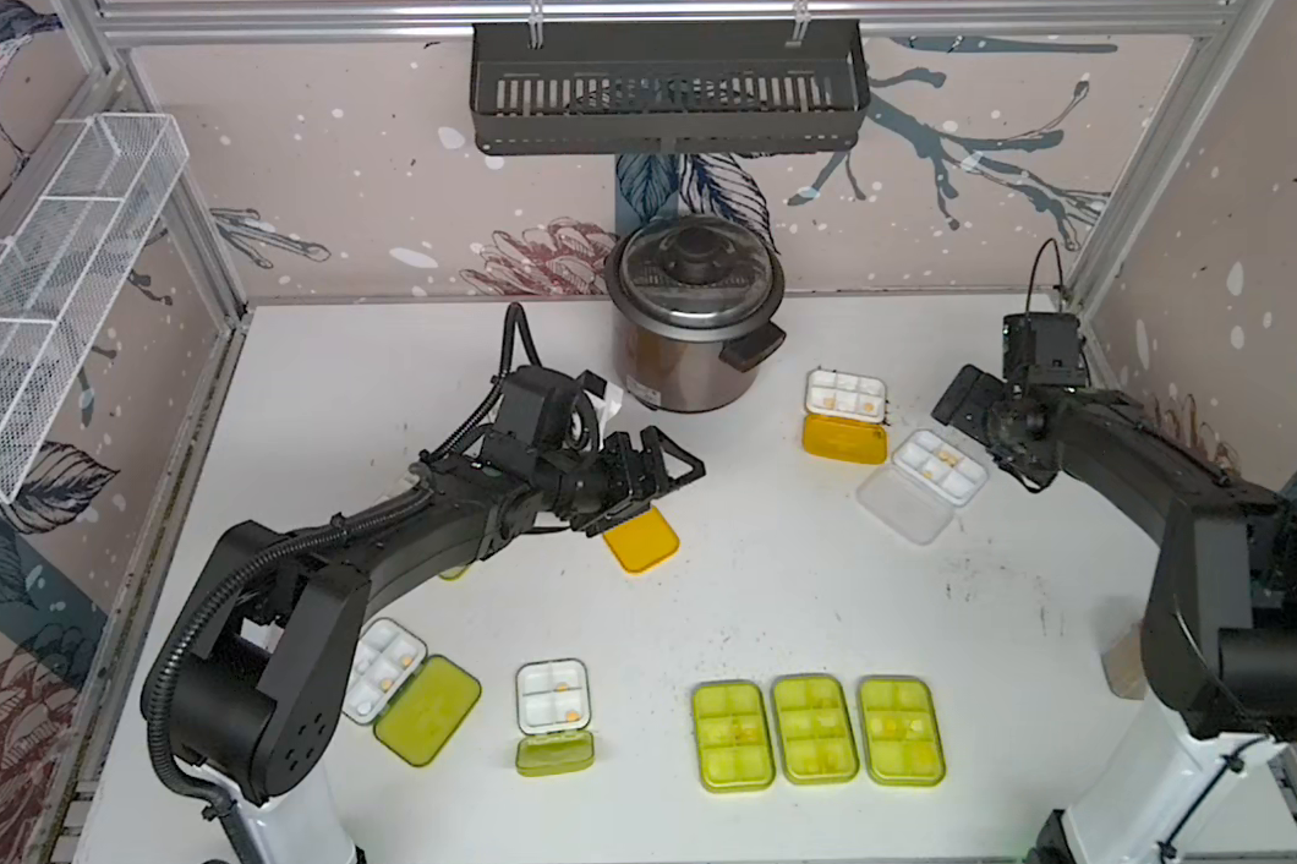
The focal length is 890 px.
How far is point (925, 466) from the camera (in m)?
1.053
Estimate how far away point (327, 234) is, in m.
1.214
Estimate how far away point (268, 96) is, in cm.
103.7
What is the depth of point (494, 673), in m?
0.894
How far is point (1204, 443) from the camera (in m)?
1.002
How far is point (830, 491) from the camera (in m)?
1.054
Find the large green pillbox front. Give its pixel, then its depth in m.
(815, 722), 0.859 m
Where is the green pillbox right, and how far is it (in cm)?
(899, 722), 85.8 cm
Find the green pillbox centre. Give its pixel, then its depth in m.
(732, 731), 0.853 m
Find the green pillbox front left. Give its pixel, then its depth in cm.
(416, 699), 87.9 cm
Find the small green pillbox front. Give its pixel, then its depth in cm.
(554, 699), 87.6 cm
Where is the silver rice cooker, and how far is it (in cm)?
(693, 296), 98.3 cm
